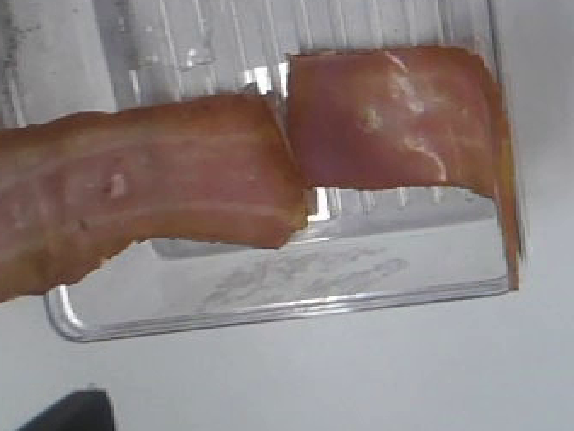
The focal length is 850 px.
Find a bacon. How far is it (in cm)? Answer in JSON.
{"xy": [11, 213], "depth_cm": 21.8}
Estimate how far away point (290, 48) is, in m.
0.26
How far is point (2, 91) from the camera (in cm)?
27.7
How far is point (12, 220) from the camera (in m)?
0.22
